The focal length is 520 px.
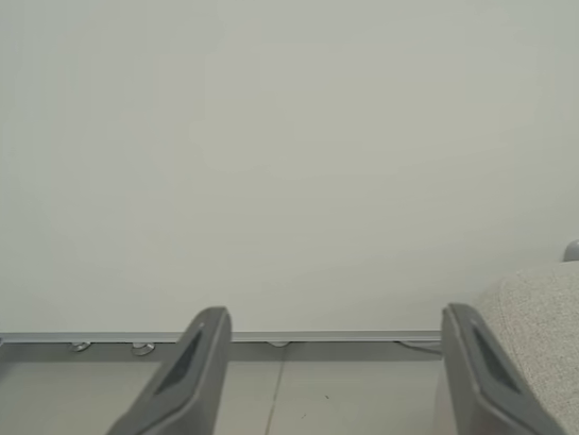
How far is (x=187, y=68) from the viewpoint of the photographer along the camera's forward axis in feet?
2.101

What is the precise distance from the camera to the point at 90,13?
0.618 metres

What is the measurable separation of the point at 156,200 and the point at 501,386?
68.1 centimetres

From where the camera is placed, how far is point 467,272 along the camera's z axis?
29.26 inches

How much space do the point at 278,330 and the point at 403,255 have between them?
0.755 ft

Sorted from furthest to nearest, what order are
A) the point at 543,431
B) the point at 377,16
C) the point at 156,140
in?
the point at 156,140, the point at 377,16, the point at 543,431

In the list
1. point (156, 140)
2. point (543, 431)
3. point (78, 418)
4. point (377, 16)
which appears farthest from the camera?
point (78, 418)

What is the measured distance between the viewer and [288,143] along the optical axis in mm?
674

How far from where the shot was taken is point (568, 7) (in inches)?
22.54

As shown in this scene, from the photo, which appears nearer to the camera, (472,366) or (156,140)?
(472,366)

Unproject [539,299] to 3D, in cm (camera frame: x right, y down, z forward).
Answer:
(20.2, 6.7, 41.0)

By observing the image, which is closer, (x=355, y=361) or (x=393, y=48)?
(x=393, y=48)

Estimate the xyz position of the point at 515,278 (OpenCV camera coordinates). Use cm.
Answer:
(20.3, 5.5, 45.7)

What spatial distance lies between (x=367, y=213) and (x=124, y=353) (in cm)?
48.7

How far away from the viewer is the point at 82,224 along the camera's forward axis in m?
0.756

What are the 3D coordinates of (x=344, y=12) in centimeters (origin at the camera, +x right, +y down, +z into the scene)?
(6.3, -23.1, 59.5)

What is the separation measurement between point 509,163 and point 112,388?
2.211 feet

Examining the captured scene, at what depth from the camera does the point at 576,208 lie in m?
0.682

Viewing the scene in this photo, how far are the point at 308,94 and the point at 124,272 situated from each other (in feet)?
1.251

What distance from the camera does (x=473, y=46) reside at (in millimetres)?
601

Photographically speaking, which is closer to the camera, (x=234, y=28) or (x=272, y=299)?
(x=234, y=28)

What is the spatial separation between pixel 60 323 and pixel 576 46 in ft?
2.704

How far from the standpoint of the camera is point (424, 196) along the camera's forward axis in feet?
2.274
